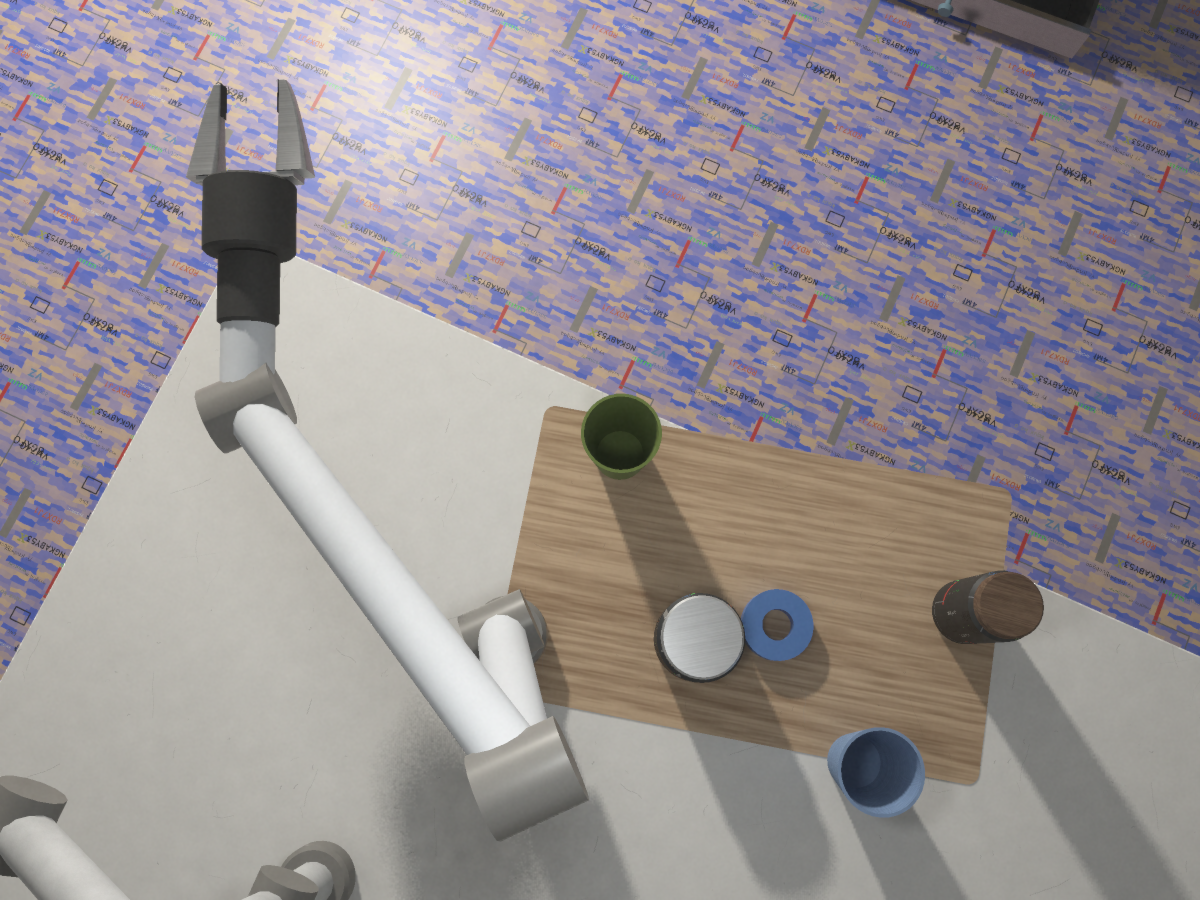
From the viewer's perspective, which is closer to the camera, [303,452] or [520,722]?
[520,722]

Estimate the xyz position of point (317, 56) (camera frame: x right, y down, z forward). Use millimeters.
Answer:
(-523, -729, 2050)

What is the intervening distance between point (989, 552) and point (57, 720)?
38.33 inches

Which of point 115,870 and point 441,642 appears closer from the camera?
point 441,642

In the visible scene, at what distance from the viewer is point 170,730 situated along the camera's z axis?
1.125m

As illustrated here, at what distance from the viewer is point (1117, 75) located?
6.675 ft

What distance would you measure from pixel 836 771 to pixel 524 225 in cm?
124.2

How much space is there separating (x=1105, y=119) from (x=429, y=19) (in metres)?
1.256

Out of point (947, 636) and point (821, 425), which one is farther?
point (821, 425)

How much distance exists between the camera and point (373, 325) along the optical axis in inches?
47.45

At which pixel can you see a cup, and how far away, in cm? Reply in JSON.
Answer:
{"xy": [877, 770], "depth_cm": 110.9}

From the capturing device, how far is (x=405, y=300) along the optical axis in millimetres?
1960

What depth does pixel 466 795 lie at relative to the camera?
1111 millimetres

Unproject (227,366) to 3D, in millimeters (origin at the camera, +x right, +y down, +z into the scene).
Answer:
(-309, -69, 918)

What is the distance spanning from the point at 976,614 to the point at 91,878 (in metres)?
0.755

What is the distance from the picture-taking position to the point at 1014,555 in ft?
6.130

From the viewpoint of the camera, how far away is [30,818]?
0.837 metres

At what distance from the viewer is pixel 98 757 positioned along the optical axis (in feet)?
3.676
